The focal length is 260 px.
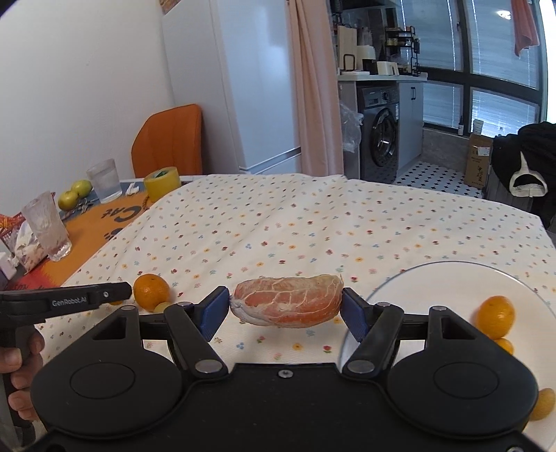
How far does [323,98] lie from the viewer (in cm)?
109.3

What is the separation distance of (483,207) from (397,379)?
432mm

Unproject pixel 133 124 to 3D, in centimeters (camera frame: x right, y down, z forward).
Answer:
(-77.9, -53.4, 107.4)

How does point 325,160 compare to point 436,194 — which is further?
point 325,160

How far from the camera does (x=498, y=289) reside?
177mm

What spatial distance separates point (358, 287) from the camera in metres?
0.25

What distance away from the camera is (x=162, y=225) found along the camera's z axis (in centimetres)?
40.1

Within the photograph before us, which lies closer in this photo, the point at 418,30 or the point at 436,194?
the point at 436,194

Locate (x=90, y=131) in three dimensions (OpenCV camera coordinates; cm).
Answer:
(-94.3, -47.3, 91.0)

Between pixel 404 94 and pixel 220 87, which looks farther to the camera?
pixel 404 94

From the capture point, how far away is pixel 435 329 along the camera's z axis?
6.9cm

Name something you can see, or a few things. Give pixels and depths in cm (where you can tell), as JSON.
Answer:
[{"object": "peeled pomelo segment", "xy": [287, 304], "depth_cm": 12.6}, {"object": "small greenish fruit", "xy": [162, 307]}, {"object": "clear glass plate", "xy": [452, 278]}, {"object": "orange", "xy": [151, 291], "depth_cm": 23.8}]

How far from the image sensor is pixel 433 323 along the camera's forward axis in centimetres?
7.3

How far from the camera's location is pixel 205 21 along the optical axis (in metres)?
0.72

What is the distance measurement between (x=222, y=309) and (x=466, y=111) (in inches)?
108.81

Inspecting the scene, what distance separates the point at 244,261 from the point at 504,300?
28.1cm

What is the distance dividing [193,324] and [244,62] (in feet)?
3.33

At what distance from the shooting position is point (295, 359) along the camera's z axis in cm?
19.2
